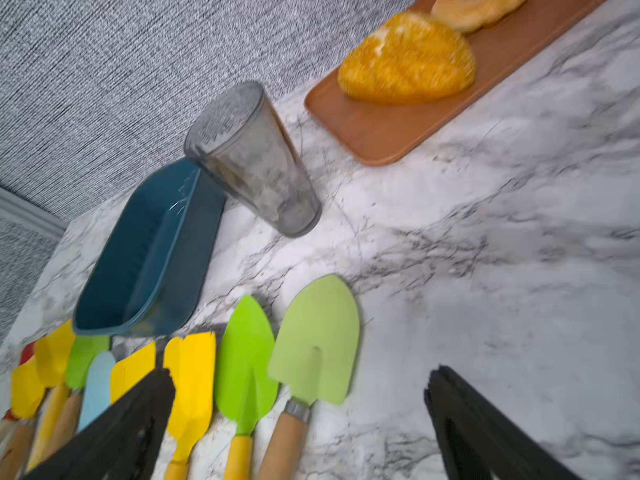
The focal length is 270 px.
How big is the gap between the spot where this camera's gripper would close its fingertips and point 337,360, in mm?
137

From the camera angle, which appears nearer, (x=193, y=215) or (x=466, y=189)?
(x=466, y=189)

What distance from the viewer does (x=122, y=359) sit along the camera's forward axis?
0.344 m

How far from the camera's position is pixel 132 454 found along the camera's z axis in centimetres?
7.7

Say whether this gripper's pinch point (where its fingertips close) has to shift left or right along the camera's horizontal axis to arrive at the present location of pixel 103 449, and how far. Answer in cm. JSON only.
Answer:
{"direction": "left", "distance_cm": 4.6}

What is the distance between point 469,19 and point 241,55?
0.333 meters

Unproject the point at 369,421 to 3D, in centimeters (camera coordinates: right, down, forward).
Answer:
(3.4, 12.0, 19.7)

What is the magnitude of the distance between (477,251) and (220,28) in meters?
0.469

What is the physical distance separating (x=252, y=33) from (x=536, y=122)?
15.79 inches

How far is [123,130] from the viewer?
53.2 centimetres

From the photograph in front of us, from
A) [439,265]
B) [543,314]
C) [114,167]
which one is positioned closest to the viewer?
[543,314]

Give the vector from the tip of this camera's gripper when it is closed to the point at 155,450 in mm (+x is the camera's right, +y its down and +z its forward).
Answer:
(-46, 15, -12)

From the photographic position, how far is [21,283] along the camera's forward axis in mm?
635

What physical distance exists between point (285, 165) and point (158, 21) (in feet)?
1.252

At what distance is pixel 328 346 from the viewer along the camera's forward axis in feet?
0.764

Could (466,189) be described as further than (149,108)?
No

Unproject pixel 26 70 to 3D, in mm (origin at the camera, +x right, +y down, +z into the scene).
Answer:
(-537, -289, 440)

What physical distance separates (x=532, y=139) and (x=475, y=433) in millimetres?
256

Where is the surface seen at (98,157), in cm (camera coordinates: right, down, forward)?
(-51.3, -17.8, 57.6)

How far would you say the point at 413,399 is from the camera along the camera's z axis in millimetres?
193

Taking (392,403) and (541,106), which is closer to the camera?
(392,403)

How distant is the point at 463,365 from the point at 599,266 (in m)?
0.104

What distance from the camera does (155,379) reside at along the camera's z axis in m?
0.085

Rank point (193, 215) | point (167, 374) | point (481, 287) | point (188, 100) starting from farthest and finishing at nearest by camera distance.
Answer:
point (188, 100), point (193, 215), point (481, 287), point (167, 374)

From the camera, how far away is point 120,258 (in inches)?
15.04

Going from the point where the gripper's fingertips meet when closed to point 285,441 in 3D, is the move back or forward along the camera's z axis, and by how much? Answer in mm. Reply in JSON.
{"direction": "forward", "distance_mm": 101}

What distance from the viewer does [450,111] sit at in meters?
0.288
